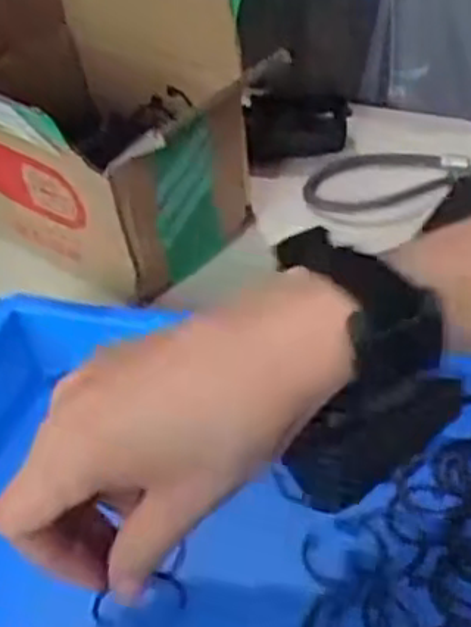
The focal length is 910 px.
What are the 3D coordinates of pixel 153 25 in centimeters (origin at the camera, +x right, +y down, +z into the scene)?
(-4.6, -16.3, 55.4)

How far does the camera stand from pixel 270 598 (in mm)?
366

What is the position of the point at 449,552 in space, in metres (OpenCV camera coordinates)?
(0.092, 0.102, 0.378)

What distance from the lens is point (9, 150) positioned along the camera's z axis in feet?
1.724

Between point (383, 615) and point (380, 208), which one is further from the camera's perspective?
point (380, 208)

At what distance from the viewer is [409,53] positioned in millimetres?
666

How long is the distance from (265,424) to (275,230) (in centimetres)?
29.0

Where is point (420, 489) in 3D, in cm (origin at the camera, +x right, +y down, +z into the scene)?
(8.4, 8.0, 40.5)

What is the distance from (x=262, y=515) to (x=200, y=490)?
105 millimetres

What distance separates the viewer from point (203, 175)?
0.534 m

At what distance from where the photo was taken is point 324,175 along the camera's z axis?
613 mm

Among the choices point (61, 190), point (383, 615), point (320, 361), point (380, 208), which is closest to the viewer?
point (320, 361)

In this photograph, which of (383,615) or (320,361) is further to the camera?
(383,615)

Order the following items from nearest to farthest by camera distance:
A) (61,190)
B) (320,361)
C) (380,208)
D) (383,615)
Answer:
(320,361) < (383,615) < (61,190) < (380,208)

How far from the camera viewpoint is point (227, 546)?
386mm

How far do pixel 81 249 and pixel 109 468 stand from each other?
0.843 feet

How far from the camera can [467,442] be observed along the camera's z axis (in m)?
0.418

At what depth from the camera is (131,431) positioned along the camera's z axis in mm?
289

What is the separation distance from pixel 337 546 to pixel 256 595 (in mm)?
42

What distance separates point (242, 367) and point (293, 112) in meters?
0.386

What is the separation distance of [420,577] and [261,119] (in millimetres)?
360

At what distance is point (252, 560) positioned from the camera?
1.249ft

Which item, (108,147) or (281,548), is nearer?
(281,548)
